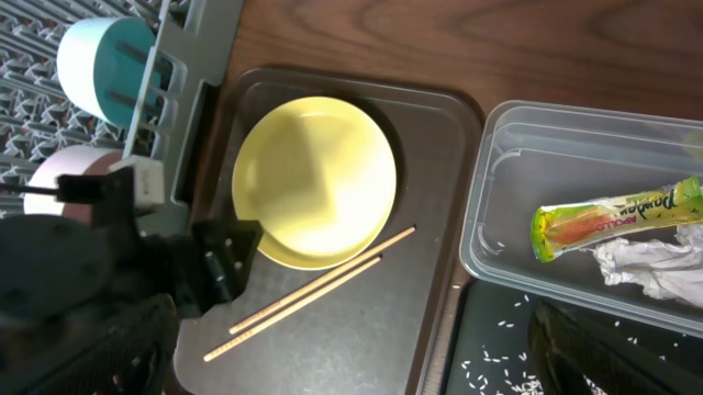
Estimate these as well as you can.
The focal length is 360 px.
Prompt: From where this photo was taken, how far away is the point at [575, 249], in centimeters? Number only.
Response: 31.8

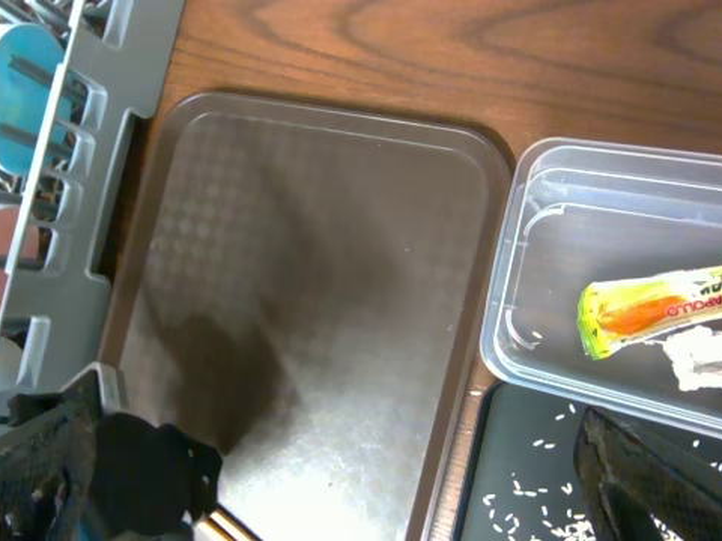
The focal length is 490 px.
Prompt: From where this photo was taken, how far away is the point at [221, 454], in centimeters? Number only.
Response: 39.3

